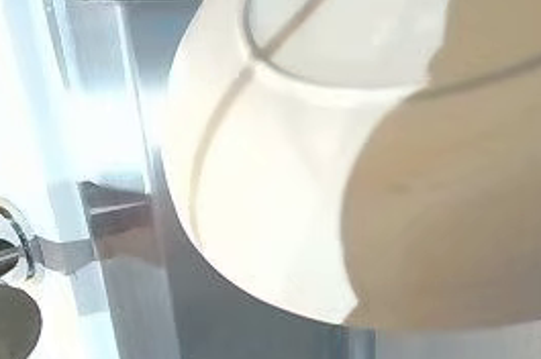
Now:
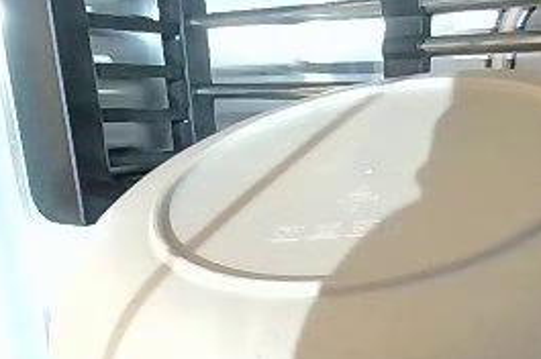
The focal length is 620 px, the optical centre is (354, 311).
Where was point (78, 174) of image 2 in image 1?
out of view
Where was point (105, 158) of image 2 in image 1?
out of view
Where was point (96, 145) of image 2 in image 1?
out of view
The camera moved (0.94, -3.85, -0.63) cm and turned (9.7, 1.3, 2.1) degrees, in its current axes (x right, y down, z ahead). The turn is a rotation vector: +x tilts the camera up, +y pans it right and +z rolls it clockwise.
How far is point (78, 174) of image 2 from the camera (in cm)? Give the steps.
In image 1: out of view, so can't triangulate
Estimated depth ≈ 26.6 cm
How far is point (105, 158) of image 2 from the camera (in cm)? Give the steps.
In image 1: out of view, so can't triangulate
Estimated depth ≈ 27.2 cm
